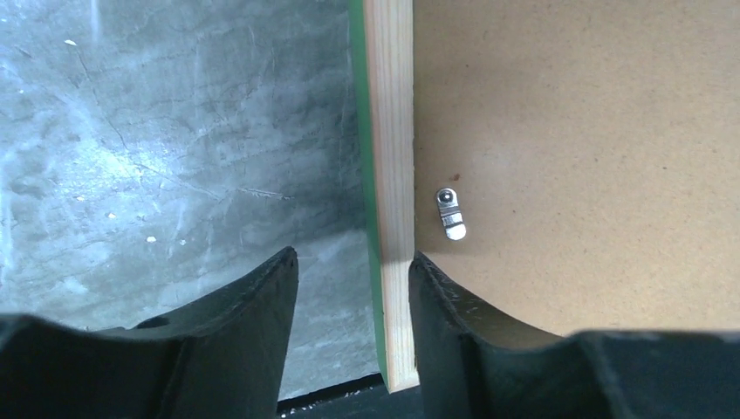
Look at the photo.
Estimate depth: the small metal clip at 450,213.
16.5 centimetres.
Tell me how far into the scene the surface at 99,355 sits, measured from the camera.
4.3 centimetres.
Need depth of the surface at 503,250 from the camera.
17.9 centimetres.
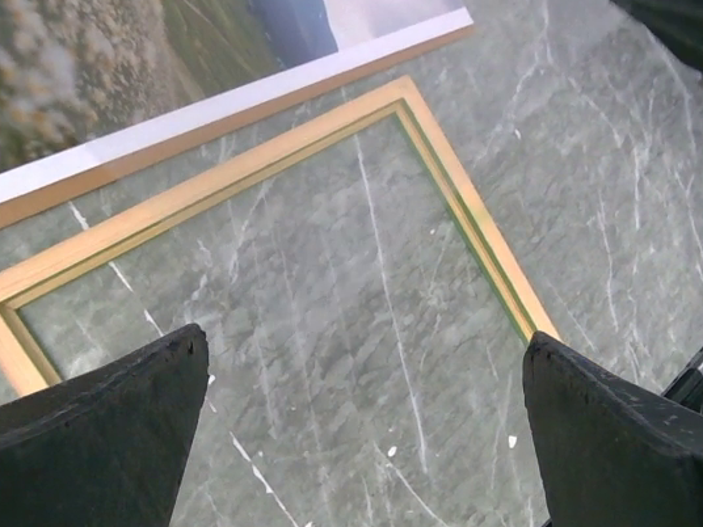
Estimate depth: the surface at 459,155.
47.2 centimetres.
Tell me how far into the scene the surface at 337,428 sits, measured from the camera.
40.4 centimetres.
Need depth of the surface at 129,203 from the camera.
37.9 centimetres.
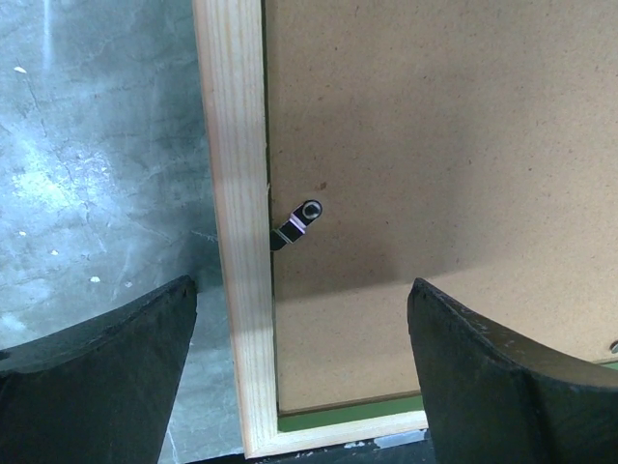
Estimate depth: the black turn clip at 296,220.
13.9 centimetres.
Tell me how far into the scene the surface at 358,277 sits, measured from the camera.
15.7 centimetres.
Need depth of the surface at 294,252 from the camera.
14.6 centimetres.
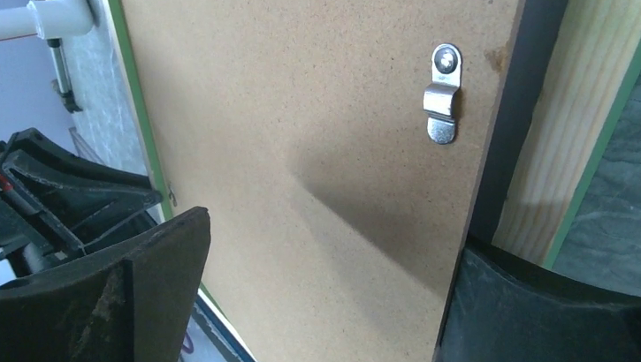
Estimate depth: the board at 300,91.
14.7 centimetres.
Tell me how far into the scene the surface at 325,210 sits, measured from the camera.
16.2 centimetres.
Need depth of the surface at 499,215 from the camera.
11.0 centimetres.
